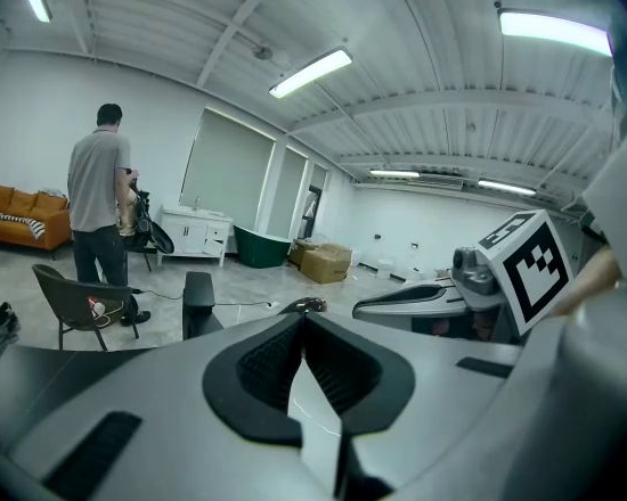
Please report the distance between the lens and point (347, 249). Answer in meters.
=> 3.45 meters.
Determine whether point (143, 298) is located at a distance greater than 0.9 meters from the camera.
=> Yes.
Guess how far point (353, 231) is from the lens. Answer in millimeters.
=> 5526 millimeters.
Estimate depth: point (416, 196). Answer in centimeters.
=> 426 centimeters.
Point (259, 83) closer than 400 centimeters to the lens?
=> Yes.
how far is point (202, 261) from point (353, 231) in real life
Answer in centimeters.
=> 445 centimeters.
